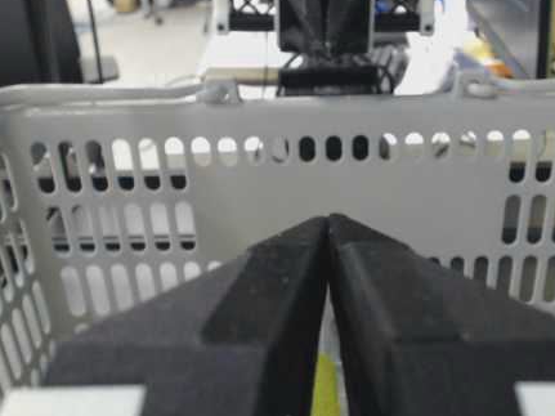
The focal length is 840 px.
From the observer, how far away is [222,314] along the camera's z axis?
0.097 meters

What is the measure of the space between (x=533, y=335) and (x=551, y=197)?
0.388m

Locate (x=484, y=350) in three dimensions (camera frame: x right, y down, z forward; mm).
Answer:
(21, 14, 83)

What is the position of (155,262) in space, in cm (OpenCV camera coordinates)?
(-6.9, 3.1, 47.8)

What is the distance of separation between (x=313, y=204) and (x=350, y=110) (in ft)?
0.192

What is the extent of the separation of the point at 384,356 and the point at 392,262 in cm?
3.1

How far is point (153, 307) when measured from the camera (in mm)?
99

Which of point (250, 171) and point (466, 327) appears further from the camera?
point (250, 171)

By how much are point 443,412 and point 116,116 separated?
38.5 cm

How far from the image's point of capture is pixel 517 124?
1.430 ft

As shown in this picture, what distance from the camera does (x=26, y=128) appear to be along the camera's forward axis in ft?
1.467

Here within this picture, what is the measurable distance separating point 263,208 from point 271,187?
13mm

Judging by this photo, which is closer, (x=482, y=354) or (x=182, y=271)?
(x=482, y=354)

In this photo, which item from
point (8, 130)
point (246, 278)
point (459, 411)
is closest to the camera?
point (459, 411)

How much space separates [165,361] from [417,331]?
0.088 feet

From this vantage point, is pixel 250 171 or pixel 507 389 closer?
pixel 507 389

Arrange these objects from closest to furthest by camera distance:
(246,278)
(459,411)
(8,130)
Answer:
(459,411), (246,278), (8,130)

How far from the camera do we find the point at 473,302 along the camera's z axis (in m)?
0.098

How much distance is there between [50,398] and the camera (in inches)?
3.09

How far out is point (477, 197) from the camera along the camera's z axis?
0.456 meters

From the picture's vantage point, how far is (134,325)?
0.093 metres

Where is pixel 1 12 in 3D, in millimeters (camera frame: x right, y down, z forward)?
(-314, -224, 971)

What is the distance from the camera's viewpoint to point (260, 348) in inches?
3.40
